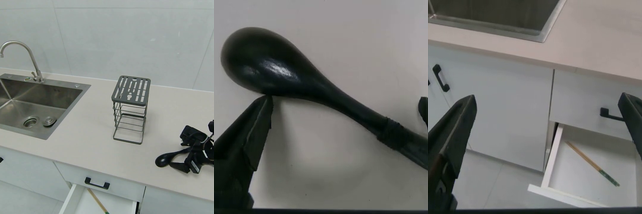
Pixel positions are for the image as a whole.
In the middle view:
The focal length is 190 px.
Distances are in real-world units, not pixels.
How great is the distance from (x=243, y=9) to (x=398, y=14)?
0.124 meters

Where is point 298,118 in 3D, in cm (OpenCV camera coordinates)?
(-1.6, 0.8, 14.3)

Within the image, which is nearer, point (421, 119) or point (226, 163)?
point (226, 163)

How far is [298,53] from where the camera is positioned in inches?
4.82

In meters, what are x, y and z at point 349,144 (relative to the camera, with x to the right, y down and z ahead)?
(0.022, 0.029, 0.145)

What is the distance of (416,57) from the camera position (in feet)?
0.517

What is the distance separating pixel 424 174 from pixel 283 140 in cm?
11.5

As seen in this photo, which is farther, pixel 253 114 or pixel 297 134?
pixel 297 134

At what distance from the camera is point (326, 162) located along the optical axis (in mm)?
143

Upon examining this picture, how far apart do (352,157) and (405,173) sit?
0.150 ft

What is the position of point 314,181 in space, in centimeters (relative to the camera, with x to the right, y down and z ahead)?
(-0.5, 5.4, 14.1)

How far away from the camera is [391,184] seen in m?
0.146

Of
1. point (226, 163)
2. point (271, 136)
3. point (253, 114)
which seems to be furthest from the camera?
point (271, 136)

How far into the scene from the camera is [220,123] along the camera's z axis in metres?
0.138

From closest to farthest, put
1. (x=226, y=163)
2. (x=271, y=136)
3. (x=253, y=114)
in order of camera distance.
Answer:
(x=226, y=163), (x=253, y=114), (x=271, y=136)

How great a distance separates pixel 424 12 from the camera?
16.2 cm

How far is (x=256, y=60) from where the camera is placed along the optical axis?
4.57 inches

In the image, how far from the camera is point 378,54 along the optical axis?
15.4 centimetres

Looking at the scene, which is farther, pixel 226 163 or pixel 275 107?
pixel 275 107

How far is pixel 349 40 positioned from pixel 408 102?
0.069 meters

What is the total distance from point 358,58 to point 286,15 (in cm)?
6.4

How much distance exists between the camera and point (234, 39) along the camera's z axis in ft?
0.394

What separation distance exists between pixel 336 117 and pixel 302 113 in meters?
0.025
